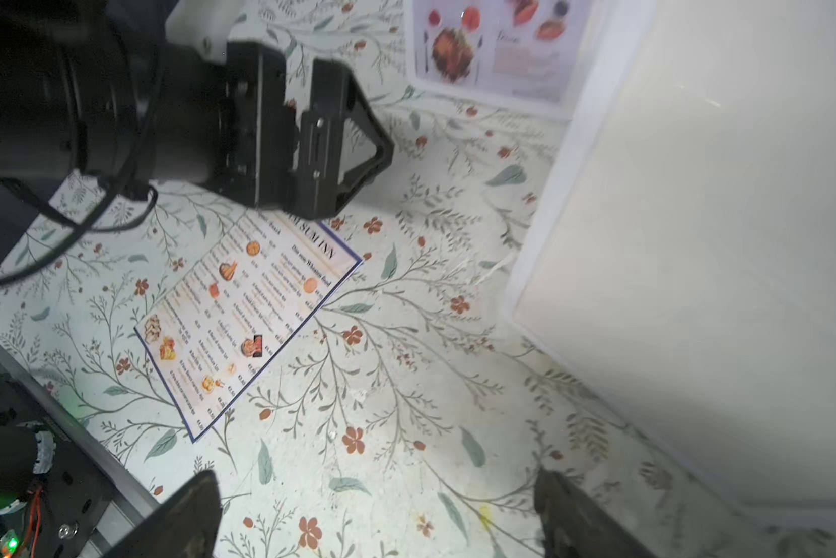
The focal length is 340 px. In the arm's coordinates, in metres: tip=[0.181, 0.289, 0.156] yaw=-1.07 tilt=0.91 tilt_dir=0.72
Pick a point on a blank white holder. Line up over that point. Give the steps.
Blank white holder: pixel (727, 263)
Going straight down, the gripper lands at: (444, 472)
Error right in the image: about 0.119 m
Error up in the image: about 0.068 m
Image right, in the arm's axes = (cos(yaw), sin(yaw)) = (cos(-1.07), sin(-1.07)) = (0.480, -0.877)
Image up, in the arm's axes = (-sin(yaw), cos(yaw)) = (0.877, 0.480)
Move = error right * image right + error up * image up = 0.119 * (0.480, -0.877) + 0.068 * (0.877, 0.480) = (0.117, -0.072) m
Target = tip + move = (0.181, 0.289) + (0.117, -0.072) = (0.298, 0.217) m
Distance to move = sqrt(0.117^2 + (-0.072)^2) = 0.137 m
Lined up to begin with (within 0.02 m)? 0.137 >= 0.02, so no
